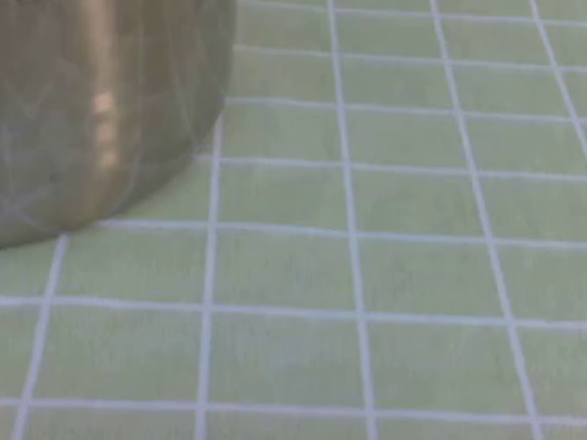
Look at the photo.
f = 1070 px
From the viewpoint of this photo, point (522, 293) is 343 mm away.
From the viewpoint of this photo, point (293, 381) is 305 mm away.
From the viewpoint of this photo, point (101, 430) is 285 mm away.
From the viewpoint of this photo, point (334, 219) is 362 mm away.
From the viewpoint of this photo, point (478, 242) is 360 mm away.
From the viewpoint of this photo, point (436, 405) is 303 mm away.
